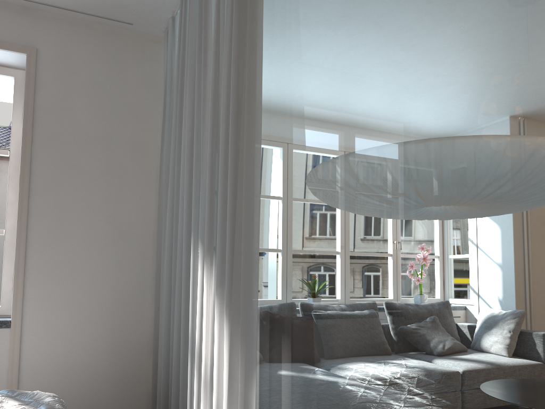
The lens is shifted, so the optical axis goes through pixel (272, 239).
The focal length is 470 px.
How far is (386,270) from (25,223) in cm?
255

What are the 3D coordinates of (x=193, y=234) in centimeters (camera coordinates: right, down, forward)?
(-38, -3, 224)

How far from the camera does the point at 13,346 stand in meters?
2.84

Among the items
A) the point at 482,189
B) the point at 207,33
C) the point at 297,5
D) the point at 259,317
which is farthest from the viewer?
the point at 207,33

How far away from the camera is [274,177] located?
1733mm

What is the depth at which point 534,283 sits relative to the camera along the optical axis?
772 millimetres

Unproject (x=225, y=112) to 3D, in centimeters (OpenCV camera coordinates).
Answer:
(-19, -52, 192)

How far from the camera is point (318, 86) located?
4.80ft

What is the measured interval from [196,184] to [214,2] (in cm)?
88

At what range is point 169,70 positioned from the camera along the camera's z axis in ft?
10.0

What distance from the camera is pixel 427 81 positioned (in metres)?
1.02

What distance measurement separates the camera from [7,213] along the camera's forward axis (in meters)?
3.10

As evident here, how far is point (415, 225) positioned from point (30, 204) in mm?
2658

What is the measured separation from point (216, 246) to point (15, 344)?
63.8 inches

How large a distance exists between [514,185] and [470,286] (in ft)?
0.66

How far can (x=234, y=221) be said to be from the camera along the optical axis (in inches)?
70.4

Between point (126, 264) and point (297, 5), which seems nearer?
point (297, 5)

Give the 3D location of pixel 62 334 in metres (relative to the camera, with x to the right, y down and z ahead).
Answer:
(-1.33, 0.59, 2.97)

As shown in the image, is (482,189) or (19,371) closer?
(482,189)

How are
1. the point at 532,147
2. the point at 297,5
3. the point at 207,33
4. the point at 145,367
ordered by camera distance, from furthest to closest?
the point at 145,367, the point at 207,33, the point at 297,5, the point at 532,147

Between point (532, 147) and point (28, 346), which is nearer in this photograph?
point (532, 147)

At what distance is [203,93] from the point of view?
2.28 meters

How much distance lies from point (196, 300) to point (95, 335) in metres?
1.21
